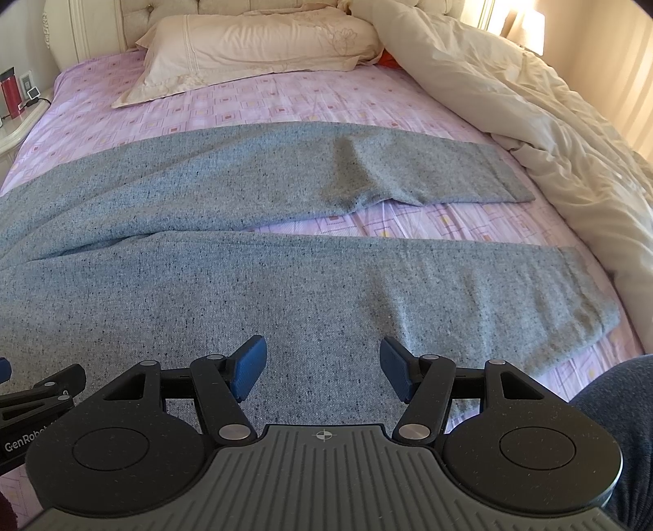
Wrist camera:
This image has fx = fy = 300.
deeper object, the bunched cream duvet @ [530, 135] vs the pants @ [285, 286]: The bunched cream duvet
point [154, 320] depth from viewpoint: 20.9 cm
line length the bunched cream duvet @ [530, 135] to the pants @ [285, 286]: 48.4 cm
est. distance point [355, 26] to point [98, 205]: 71.1 cm
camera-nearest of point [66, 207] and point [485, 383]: Point [485, 383]
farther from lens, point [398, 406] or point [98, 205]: Point [98, 205]
